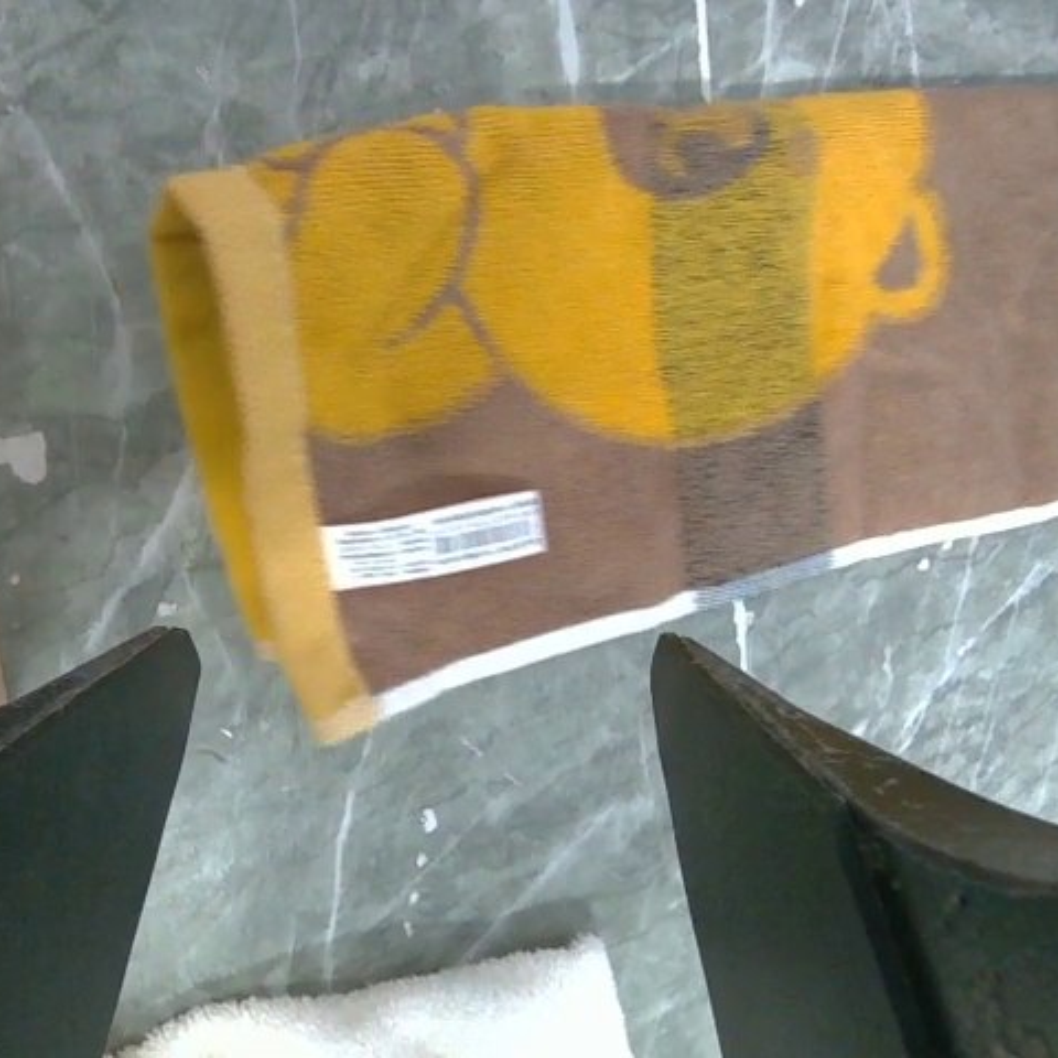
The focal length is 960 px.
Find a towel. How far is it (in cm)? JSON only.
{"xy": [627, 362], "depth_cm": 24.1}
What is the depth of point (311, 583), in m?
0.21
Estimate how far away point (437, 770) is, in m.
0.25
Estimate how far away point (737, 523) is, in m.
0.26
